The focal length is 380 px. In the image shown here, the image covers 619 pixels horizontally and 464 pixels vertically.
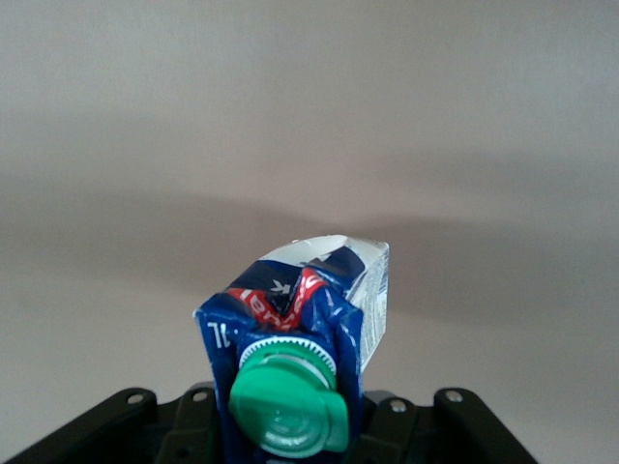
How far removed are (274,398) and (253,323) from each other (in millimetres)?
23

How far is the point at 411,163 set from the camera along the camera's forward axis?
326mm

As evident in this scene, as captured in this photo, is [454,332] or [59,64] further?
[454,332]

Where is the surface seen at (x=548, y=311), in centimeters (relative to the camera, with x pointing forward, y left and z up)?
(36.6, -23.4, -7.7)

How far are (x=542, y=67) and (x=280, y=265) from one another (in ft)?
0.908

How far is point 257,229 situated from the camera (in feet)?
1.185

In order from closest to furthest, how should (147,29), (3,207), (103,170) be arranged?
(147,29), (103,170), (3,207)

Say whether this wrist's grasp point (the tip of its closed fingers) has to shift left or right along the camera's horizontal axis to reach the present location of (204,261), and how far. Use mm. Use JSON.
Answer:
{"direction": "left", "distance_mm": 98}

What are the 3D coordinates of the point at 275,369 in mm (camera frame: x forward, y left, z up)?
(106, 10, -39)

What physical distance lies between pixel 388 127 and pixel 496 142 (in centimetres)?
9.2

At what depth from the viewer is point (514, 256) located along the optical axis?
34.8cm

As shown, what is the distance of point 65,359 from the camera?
1.459 ft

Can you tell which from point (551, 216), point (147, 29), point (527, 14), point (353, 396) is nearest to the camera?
point (353, 396)

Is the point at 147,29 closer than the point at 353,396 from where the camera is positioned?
No

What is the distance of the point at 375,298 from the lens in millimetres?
294

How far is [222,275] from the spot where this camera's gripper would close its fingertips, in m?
0.234

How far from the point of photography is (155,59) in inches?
12.29

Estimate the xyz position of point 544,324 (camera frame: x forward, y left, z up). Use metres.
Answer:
(0.371, -0.232, -0.091)

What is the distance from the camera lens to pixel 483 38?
286 mm

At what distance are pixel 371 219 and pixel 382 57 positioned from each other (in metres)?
0.137

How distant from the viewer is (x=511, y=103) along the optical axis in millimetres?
301

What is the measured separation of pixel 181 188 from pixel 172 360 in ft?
0.680

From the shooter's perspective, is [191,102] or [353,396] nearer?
[353,396]

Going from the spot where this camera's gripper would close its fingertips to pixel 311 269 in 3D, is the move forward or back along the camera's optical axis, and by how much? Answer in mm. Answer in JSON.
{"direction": "back", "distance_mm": 31}

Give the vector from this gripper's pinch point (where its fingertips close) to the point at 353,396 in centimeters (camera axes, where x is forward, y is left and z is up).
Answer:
(-5.2, -2.3, 1.1)

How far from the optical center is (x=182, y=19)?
29.9 cm

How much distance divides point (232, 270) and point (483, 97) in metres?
0.276
